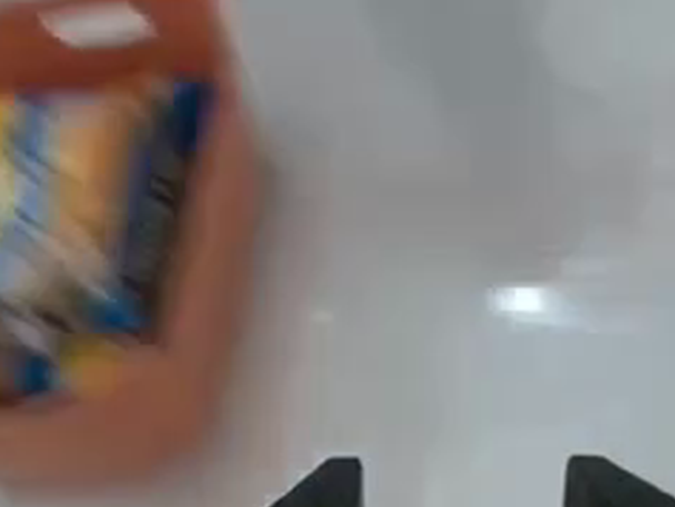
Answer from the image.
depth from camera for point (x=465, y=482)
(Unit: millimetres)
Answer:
311 millimeters
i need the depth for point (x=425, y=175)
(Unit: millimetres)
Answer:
396 millimeters
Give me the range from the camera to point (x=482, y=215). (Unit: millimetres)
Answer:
376 millimeters
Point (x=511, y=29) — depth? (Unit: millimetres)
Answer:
434 millimeters
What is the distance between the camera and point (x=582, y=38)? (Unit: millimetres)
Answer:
420 millimeters
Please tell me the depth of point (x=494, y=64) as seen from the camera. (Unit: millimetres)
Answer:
424 millimeters
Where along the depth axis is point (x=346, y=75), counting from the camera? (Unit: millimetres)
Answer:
444 millimeters
